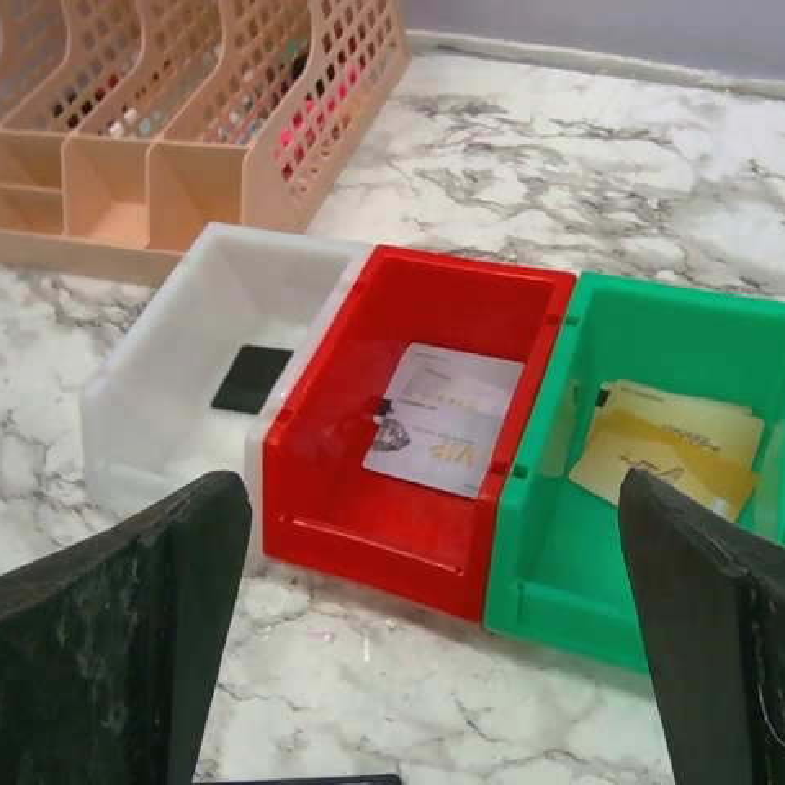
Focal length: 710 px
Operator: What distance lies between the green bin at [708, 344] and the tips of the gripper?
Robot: About 10.3 in.
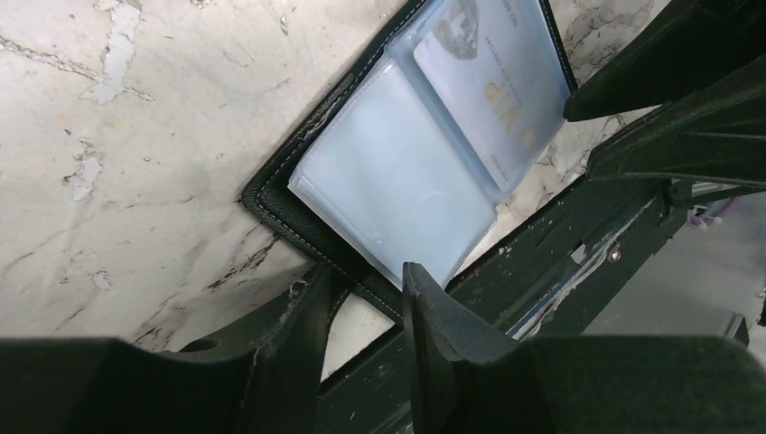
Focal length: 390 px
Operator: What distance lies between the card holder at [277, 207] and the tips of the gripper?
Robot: About 1.6 in.
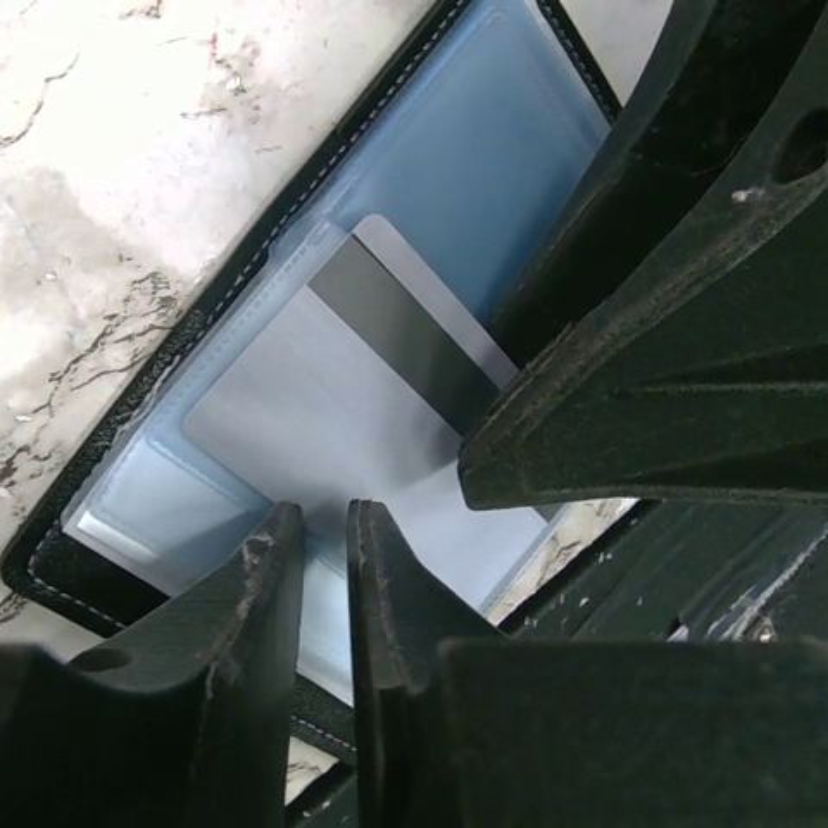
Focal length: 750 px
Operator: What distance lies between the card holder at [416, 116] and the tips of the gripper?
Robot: About 3.3 in.
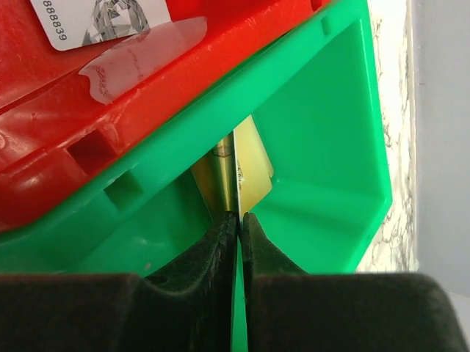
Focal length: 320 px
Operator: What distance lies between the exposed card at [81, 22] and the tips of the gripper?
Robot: About 4.0 in.
